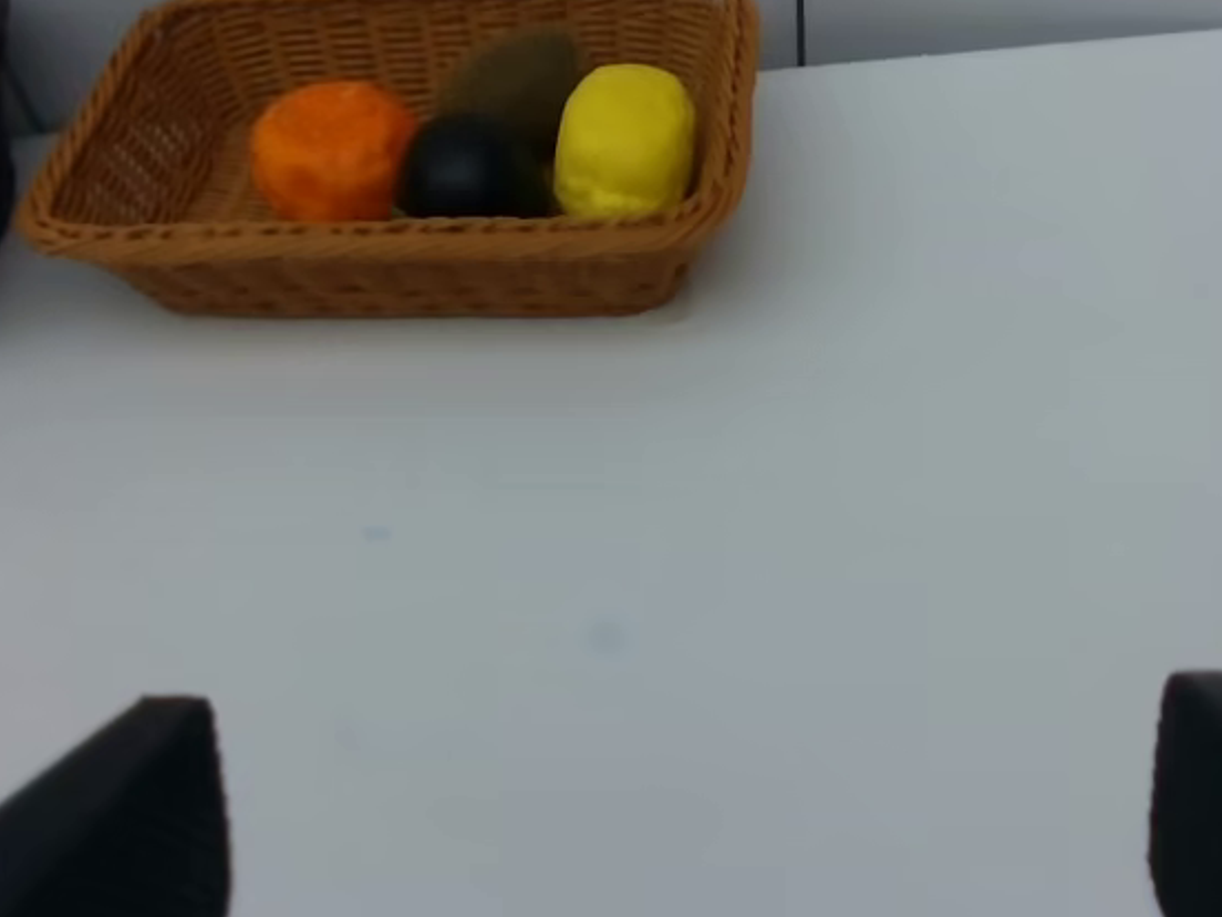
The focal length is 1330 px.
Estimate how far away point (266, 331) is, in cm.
57.7
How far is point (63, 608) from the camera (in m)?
0.486
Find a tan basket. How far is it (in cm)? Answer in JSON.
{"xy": [379, 275], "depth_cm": 53.6}
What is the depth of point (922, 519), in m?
0.469
